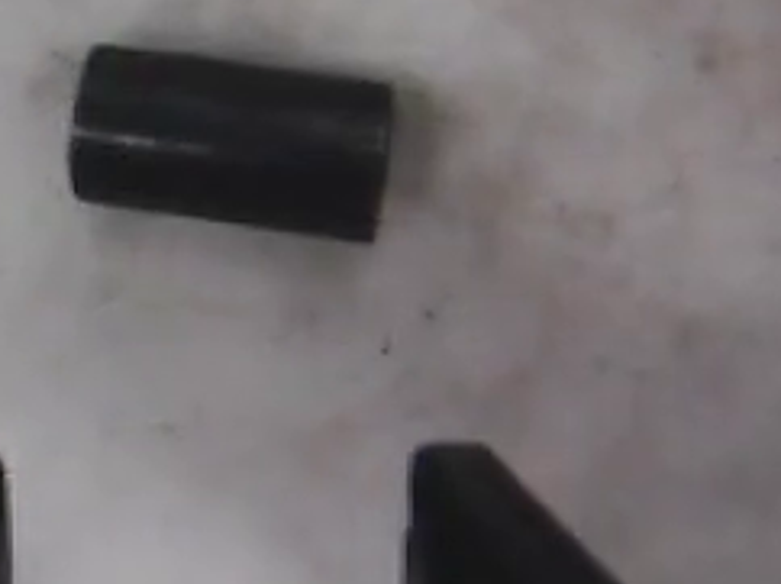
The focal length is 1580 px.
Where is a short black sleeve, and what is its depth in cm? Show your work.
Pixel: (233, 140)
Endpoints: (71, 119), (388, 164)
Size in the image = sqrt((388 - 71)**2 + (164 - 119)**2) = 320 px
Real size ~ 3.3 cm
Distance = focal length * real size / size in the image = 1580 * 3.3 / 320 = 16.3 cm
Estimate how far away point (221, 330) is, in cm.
18.4
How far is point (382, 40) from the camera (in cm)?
17.3
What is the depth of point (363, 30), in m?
0.173
